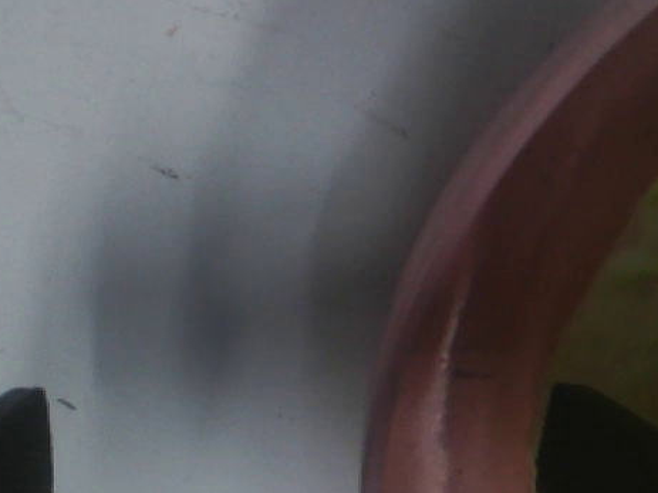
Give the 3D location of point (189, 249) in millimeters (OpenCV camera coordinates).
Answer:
(-28, 1, 140)

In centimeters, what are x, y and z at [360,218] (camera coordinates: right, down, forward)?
(0.6, -0.6, 14.1)

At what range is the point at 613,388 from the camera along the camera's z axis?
0.426 feet

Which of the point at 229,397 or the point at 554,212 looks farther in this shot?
the point at 229,397

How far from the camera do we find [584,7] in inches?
5.23

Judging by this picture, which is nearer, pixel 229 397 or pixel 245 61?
pixel 245 61

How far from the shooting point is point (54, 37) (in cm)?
12.6

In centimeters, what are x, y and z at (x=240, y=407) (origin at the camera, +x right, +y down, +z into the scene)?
(-1.9, 3.5, 15.2)

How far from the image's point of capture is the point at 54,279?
14.0 centimetres

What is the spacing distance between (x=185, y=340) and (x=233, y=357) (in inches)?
0.42

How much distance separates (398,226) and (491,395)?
3.7cm

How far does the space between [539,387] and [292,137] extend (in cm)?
6.6

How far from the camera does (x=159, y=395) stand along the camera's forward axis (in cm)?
14.9

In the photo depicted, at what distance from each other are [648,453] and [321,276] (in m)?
0.069

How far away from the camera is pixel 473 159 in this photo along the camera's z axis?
136 mm

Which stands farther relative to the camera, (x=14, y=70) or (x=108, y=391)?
(x=108, y=391)

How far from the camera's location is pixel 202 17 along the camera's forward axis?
12.7 centimetres

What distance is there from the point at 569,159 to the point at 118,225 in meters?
0.084

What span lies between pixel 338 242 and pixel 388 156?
0.019 m

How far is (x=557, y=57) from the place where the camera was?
13.0cm

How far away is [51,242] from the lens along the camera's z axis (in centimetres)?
13.7
